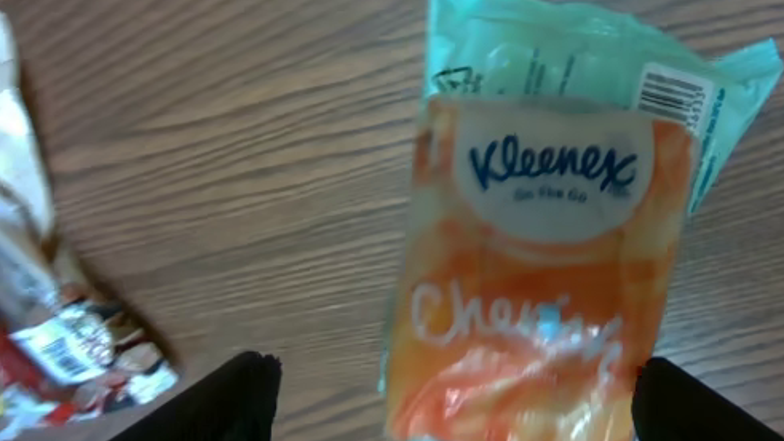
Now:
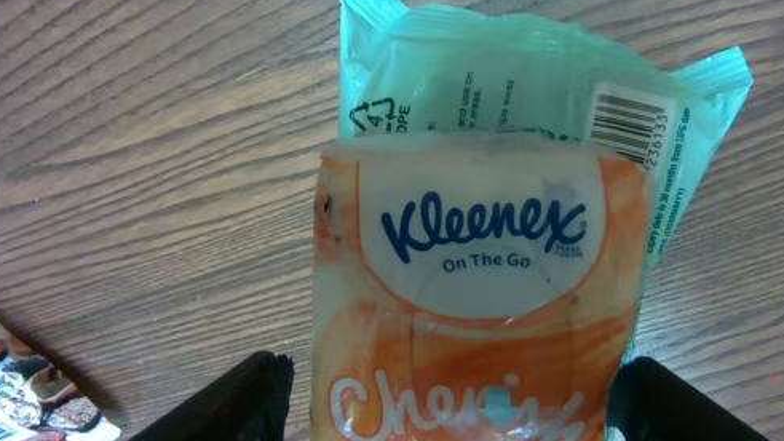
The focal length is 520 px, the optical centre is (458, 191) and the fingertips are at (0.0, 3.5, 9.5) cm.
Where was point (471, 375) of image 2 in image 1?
[530, 291]
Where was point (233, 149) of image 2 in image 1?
[301, 125]
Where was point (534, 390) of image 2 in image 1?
[580, 310]
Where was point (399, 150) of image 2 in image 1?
[488, 101]
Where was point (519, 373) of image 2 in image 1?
[570, 293]
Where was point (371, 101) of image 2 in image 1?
[453, 68]
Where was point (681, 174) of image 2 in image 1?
[714, 145]
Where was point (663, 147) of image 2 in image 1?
[700, 120]
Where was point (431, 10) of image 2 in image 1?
out of view
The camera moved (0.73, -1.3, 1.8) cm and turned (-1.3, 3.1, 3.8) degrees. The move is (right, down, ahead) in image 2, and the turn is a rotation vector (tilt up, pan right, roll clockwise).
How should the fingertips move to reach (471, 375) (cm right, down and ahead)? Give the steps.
Match in image 1: (530, 291)
Lens distortion: small
Without the rotation = (530, 291) rotated by (1.3, -3.1, -3.8) degrees = (507, 274)
Disparity in y = 274 − 375 = -101 px
Pixels from centre = 274 − 191 = 83 px
Depth = (focal length × move down − pixels from centre × move ahead) / disparity = (520 × (-1.3) − 83 × 1.8) / (-101) = (-676 − 149.4) / (-101) = -825.4 / (-101) = 8.2 cm
Right of the camera = (x − centre x) × depth / focal length = (471 − 458) × 8.2 / 520 = 0.2 cm
Down from the camera = (y − centre y) × depth / focal length = (375 − 191) × 8.2 / 520 = 2.9 cm
Offset = (right, down, depth) − fingertips = (0.2, 2.9, 8.2) − (0.0, 3.5, 9.5) = (0.2, -0.6, -1.3) cm
Is that point where the fingertips would close? maybe
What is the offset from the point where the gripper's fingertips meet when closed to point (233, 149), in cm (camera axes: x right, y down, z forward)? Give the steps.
Match in image 1: (301, 125)
Lens distortion: small
Without the rotation = (301, 125) rotated by (1.3, -3.1, -3.8) degrees = (265, 123)
Disparity in x = 265 − 233 = 32 px
Pixels from centre = 265 − 458 = -193 px
Depth = (focal length × move right − pixels from centre × move ahead) / disparity = (520 × 0.73 − (-193) × 1.8) / 32 = (379.6 − (-347.4)) / 32 = 727 / 32 = 22.7 cm
Right of the camera = (x − centre x) × depth / focal length = (233 − 458) × 22.7 / 520 = -9.8 cm
Down from the camera = (y − centre y) × depth / focal length = (149 − 191) × 22.7 / 520 = -1.8 cm
Offset = (right, down, depth) − fingertips = (-9.8, -1.8, 22.7) − (0.0, 3.5, 9.5) = (-9.8, -5.3, 13.2) cm
Is that point where the fingertips would close? no
